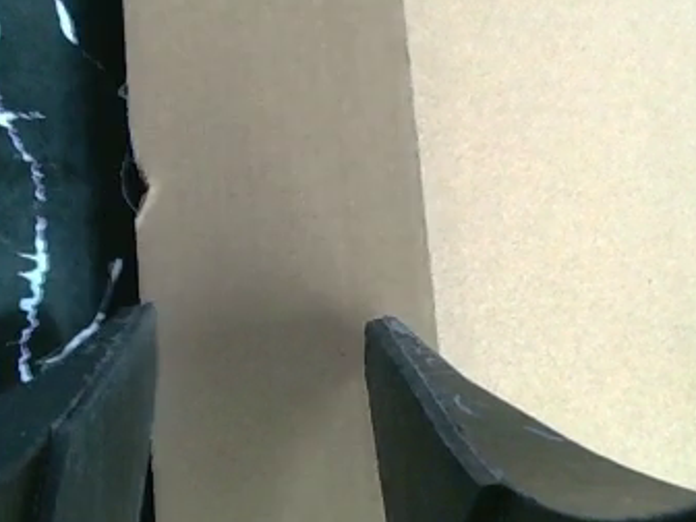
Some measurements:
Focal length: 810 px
What distance separates point (208, 189) from the camera?
=> About 16.9cm
how far away is point (692, 328) from the camera in this shot
=> About 22.1cm
What's nearer the camera in this picture, point (589, 162) or point (276, 98)?
=> Point (276, 98)
Check if point (510, 518) is closer to camera than point (527, 264).
=> Yes
